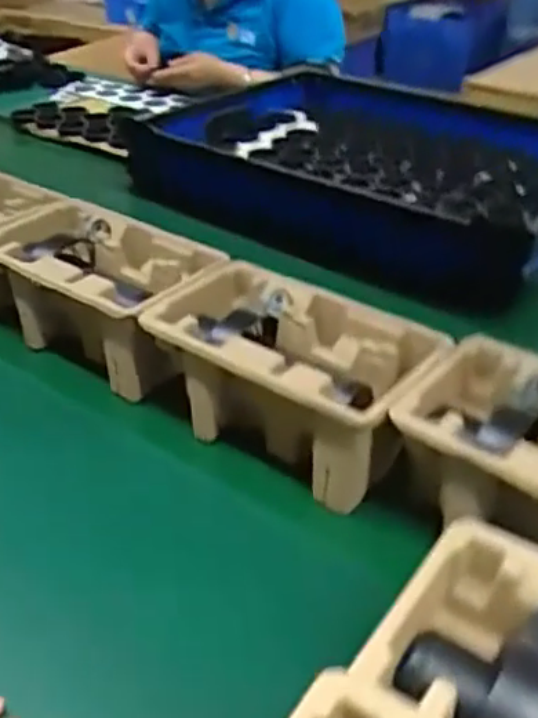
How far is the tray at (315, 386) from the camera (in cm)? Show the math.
Opposite edges: (138, 317), (400, 448)
Real size ≈ 25.6 cm
Size in the image = sqrt((400 - 138)^2 + (448 - 317)^2) = 293 px
Focal length ≈ 810 px
Depth = focal length * real size / size in the image = 810 * 25.6 / 293 = 70.8 cm
